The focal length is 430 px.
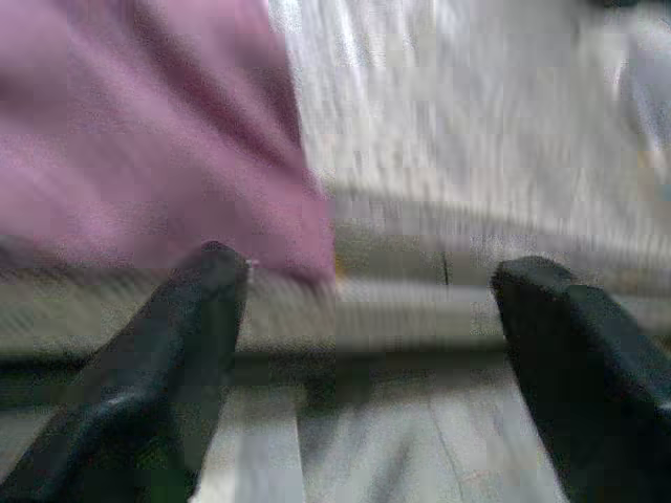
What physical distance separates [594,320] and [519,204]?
32.9cm

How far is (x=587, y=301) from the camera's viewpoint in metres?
0.072

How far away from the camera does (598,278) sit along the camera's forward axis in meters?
0.456

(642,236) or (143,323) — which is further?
(642,236)

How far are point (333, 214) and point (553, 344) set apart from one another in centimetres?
17.8

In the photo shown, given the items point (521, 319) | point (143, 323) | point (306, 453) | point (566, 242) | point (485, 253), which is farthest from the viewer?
point (306, 453)

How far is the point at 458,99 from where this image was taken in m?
0.406

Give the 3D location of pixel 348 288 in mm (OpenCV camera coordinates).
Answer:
(9, 26, 295)

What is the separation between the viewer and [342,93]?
0.991 feet

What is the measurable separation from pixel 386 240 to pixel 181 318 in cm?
22.0

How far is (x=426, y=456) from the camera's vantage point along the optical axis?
29.07 inches

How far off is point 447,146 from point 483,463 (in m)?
0.675

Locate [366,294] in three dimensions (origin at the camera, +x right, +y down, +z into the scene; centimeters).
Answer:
(2.2, 3.2, 31.0)

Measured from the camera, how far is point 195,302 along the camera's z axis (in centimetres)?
7.1

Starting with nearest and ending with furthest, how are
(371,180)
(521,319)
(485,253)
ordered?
(521,319) → (371,180) → (485,253)

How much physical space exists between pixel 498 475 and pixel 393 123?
74.2 centimetres

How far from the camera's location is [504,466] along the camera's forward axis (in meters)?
0.814

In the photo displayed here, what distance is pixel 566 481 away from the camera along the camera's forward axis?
0.074m

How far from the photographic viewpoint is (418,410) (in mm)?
778

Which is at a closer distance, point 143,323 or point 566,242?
point 143,323

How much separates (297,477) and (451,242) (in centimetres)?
46.0

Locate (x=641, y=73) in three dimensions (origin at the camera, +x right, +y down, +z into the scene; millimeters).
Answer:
(594, -344, 840)

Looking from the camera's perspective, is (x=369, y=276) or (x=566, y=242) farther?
(x=566, y=242)
